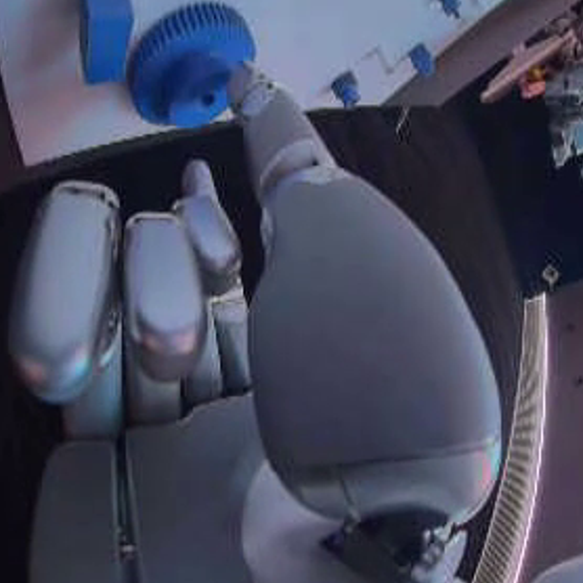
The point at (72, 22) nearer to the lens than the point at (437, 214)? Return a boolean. true
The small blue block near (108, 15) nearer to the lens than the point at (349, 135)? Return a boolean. true
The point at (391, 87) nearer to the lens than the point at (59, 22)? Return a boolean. false
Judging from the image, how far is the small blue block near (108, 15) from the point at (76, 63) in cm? approx. 4.5 cm
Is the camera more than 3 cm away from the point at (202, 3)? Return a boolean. true
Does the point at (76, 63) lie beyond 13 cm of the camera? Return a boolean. false
